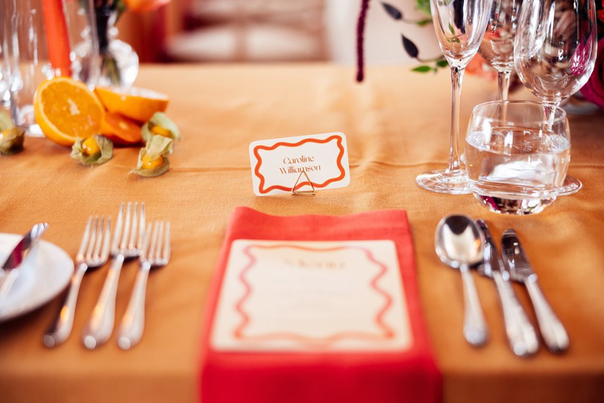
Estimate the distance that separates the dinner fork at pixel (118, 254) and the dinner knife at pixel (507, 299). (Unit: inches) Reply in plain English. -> Measured in 3D, the distance from the dinner fork at pixel (118, 254) to the dinner knife at pixel (507, 299) is 12.0in.
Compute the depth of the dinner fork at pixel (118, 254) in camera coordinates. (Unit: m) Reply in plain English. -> The range from the camera to the dinner fork at pixel (118, 254) is 0.737m.
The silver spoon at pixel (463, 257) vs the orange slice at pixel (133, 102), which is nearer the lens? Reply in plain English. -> Comparing the silver spoon at pixel (463, 257) and the orange slice at pixel (133, 102), the smaller distance from the camera belongs to the silver spoon.
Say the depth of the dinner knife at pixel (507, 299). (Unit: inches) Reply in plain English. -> The dinner knife at pixel (507, 299) is at a depth of 26.3in.
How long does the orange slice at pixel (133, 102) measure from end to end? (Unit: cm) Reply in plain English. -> The real-world length of the orange slice at pixel (133, 102) comes to approximately 7.9cm.
